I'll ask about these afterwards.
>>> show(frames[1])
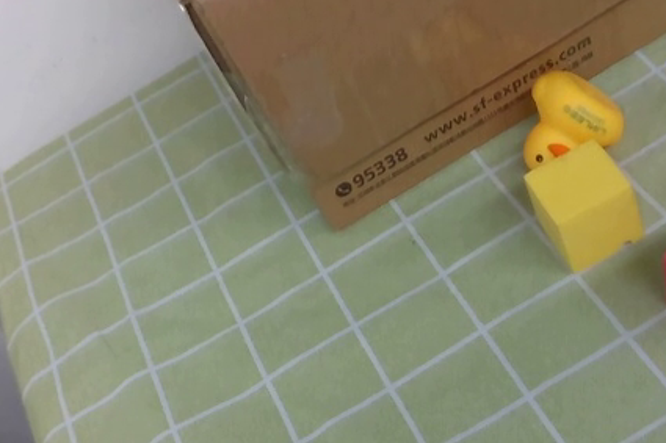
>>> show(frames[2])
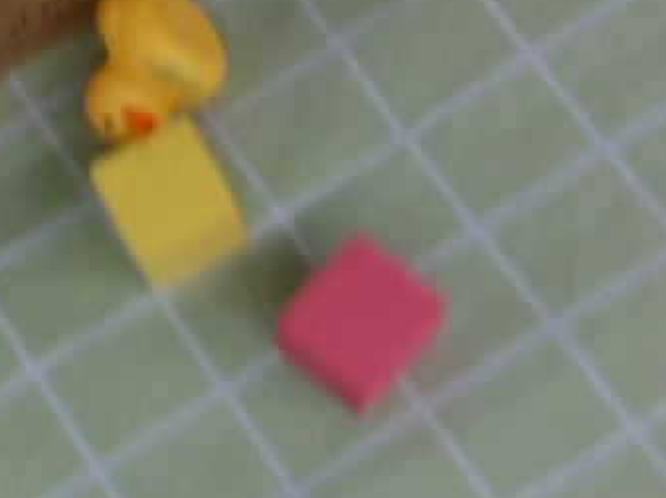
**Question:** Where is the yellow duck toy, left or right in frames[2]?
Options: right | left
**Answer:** left

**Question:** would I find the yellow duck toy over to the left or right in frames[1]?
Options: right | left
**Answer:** right

